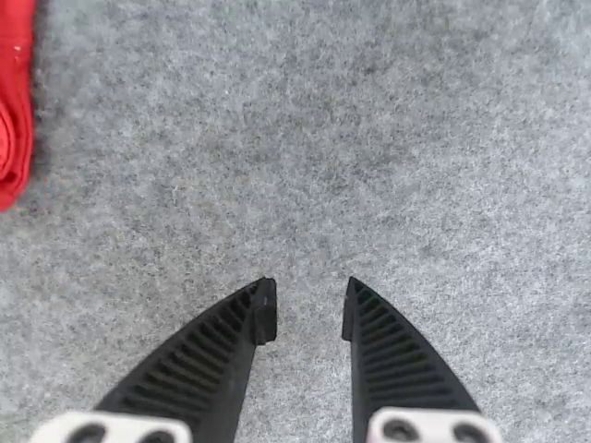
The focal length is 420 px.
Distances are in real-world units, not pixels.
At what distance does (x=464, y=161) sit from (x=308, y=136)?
6.7 centimetres

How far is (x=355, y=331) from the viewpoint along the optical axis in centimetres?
10.8

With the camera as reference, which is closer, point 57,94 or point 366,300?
point 366,300

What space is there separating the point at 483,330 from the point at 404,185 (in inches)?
3.21

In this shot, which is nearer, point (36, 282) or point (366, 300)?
point (366, 300)

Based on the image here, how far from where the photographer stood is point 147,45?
0.498ft

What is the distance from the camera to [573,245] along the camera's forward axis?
190mm

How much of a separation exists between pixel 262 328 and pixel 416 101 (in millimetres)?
107

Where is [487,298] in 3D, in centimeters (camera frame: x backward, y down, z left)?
(-19.2, 3.5, -8.4)

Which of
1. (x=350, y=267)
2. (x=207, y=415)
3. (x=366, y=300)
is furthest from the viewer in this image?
(x=350, y=267)

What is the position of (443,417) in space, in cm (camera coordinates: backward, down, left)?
(-7.5, 3.5, -2.5)

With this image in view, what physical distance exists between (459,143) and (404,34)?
0.160 ft

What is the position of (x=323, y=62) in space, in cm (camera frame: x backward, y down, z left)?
(-15.9, -6.1, -0.7)

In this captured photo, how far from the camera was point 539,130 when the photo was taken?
17.4 centimetres

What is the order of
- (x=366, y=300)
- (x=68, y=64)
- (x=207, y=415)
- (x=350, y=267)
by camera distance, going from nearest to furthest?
(x=207, y=415) → (x=366, y=300) → (x=68, y=64) → (x=350, y=267)

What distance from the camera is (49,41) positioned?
0.148 metres

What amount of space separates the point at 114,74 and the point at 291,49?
0.215 ft

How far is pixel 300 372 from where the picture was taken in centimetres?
19.2

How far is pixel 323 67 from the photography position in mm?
160

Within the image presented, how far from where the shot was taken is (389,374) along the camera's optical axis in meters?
0.090

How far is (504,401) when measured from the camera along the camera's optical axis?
207 mm

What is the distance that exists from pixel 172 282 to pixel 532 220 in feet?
0.520
